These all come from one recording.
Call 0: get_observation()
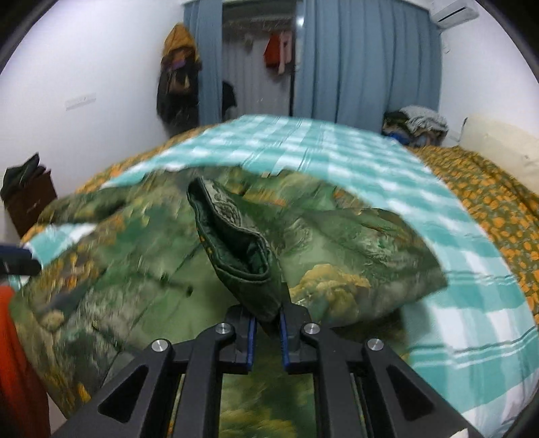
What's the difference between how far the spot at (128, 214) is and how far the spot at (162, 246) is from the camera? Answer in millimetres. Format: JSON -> {"result_mm": 65}
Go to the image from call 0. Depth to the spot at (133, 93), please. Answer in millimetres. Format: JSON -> {"result_mm": 1422}
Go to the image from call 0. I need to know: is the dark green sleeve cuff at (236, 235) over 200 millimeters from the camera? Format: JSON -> {"result": false}
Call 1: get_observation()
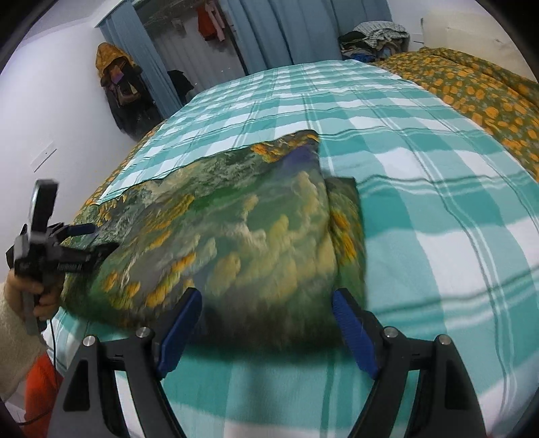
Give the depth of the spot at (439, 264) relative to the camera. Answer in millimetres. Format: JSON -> {"result_mm": 144}
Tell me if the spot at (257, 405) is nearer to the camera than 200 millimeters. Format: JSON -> {"result": true}
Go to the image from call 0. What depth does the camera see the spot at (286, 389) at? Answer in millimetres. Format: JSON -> {"result_mm": 128}
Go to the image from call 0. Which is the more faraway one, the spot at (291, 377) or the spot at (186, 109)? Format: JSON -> {"result": "spot at (186, 109)"}
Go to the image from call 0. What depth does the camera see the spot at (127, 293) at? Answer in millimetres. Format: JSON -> {"result_mm": 191}
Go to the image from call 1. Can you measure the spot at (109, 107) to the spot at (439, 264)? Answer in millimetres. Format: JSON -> {"result_mm": 2702}
